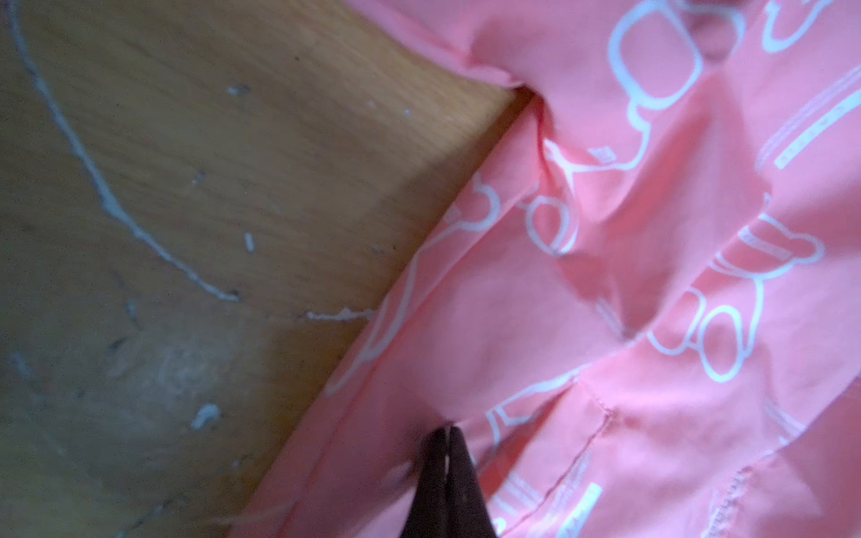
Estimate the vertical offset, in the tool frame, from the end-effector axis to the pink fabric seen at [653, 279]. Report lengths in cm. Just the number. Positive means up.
4.1

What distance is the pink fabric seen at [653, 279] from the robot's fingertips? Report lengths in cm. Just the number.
8.5

